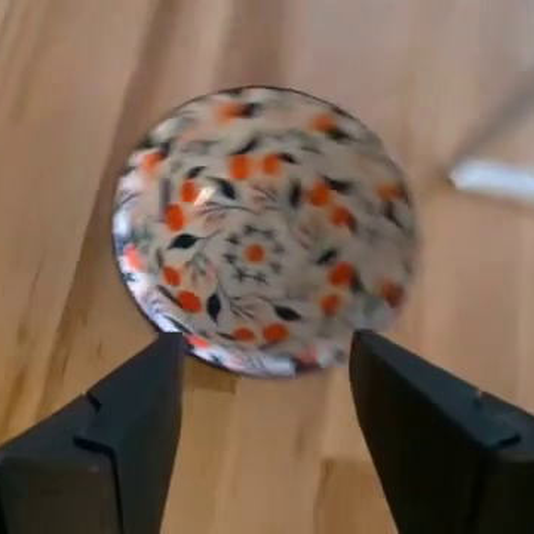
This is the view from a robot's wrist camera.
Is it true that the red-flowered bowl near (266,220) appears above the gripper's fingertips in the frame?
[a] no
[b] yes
b
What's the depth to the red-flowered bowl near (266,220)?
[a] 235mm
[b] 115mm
a
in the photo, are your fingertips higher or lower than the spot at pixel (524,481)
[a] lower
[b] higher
b
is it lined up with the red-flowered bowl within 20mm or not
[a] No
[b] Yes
b
